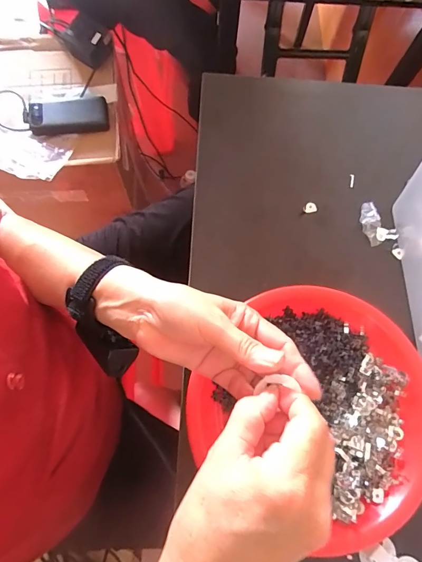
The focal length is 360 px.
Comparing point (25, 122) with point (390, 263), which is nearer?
point (390, 263)

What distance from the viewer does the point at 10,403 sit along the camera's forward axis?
0.280 meters

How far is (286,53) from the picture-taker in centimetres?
68.2

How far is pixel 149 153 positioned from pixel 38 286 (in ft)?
3.149

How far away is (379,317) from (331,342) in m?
0.057

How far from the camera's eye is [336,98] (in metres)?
0.468

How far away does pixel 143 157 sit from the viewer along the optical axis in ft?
3.913

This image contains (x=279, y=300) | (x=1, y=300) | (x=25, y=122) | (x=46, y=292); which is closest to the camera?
(x=1, y=300)

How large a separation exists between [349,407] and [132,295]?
230 mm

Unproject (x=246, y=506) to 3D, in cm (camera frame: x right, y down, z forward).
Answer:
(1.7, 11.1, 17.6)

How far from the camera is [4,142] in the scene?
27.95 inches

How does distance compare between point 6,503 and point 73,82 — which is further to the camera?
point 73,82

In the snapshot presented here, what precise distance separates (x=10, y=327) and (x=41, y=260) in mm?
67

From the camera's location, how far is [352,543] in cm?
30.5

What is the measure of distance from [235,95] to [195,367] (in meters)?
0.365

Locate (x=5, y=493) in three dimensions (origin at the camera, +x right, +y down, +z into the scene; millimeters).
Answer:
(-154, 159, 266)

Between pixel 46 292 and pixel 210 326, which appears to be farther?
pixel 46 292

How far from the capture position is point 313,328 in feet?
1.171

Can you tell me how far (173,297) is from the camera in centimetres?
26.9

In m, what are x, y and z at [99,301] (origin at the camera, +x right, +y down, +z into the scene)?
(-0.092, 0.017, 0.294)

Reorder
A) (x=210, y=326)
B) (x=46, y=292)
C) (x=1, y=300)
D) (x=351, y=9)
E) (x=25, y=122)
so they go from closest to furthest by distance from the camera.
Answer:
(x=210, y=326), (x=1, y=300), (x=46, y=292), (x=25, y=122), (x=351, y=9)

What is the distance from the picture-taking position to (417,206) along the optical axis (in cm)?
38.9
